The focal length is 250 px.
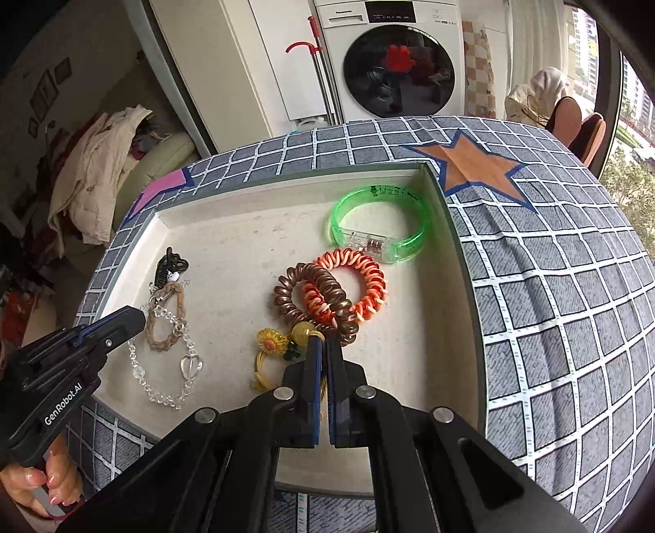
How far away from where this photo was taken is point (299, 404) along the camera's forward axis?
7.7 centimetres

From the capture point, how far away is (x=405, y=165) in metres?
0.177

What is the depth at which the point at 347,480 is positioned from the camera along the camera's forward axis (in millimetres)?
100

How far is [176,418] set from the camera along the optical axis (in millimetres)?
133

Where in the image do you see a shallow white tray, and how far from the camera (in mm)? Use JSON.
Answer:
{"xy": [458, 263], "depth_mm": 123}

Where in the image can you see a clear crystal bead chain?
(138, 373)

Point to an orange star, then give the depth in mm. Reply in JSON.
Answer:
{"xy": [479, 168], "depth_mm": 209}

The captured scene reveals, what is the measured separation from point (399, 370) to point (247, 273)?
13.0 centimetres

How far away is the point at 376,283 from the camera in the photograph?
14.7 centimetres

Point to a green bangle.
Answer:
[378, 225]

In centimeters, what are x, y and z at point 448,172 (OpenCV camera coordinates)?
(12.8, -10.8, 21.3)

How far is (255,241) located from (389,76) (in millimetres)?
1083

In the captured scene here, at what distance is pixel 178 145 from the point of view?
815 mm

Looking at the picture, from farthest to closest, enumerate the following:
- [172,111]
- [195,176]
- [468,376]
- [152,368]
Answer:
[172,111] > [195,176] > [152,368] > [468,376]

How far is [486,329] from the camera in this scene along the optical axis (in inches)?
5.04

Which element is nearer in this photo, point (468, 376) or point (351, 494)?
point (351, 494)

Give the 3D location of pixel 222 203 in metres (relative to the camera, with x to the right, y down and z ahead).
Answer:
(-0.097, -0.075, 0.229)

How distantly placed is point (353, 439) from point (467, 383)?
2.63 inches

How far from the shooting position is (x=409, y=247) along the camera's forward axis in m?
0.159

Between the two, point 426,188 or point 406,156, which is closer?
point 426,188

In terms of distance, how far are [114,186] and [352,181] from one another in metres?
1.012
